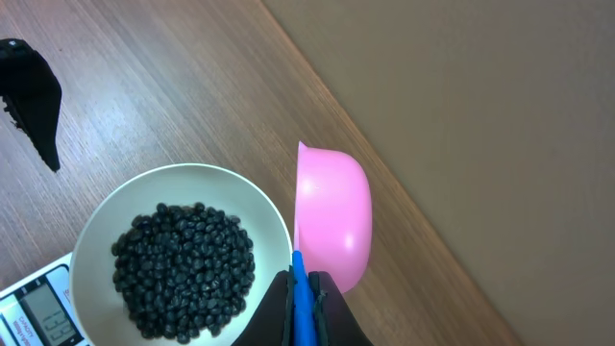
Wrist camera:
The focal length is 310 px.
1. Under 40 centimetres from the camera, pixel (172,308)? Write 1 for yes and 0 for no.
1
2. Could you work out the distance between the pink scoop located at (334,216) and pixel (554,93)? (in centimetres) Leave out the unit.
31
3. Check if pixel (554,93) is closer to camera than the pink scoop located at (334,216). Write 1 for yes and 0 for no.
0
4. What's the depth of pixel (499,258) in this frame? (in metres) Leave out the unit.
0.43
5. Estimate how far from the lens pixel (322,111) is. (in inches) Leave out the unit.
19
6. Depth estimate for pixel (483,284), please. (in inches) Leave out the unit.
18
